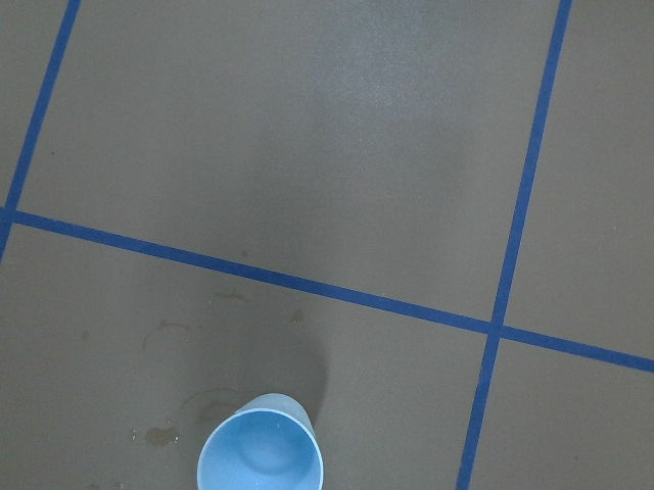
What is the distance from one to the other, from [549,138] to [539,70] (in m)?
0.057

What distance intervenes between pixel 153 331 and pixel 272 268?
10.5 centimetres

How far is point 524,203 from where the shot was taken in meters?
0.381

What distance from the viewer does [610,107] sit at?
388 millimetres

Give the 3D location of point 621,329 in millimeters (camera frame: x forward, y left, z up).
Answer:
(375, -235, -69)

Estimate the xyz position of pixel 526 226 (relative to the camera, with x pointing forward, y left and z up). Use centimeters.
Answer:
(38.0, -16.1, 1.4)

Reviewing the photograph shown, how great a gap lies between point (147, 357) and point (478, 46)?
0.368 m

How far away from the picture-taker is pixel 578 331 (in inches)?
14.75

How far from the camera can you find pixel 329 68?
38.7 centimetres

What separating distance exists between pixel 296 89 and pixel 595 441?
368mm

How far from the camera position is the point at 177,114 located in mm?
383

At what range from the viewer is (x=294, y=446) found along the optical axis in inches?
14.26

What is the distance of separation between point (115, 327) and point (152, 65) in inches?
8.41

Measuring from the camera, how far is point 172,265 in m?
0.375

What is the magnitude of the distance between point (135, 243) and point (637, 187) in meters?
0.408

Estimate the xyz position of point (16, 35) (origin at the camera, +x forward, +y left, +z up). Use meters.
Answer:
(0.387, 0.256, 0.172)

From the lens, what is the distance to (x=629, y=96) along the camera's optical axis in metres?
0.388

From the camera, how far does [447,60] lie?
38.9cm
